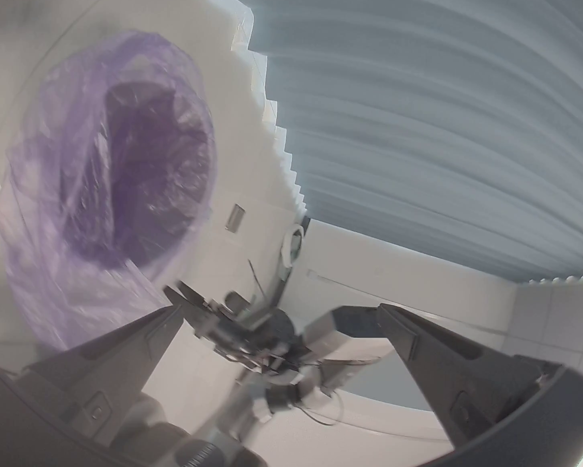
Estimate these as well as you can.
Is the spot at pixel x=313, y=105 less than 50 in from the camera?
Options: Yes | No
Yes

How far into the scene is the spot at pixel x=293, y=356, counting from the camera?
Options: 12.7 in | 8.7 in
12.7 in

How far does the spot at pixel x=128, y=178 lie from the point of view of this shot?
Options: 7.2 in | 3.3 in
7.2 in

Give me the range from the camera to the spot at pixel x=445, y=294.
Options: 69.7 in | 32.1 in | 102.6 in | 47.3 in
69.7 in

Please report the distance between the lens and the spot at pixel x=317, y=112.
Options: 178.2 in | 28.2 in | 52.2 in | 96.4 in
28.2 in

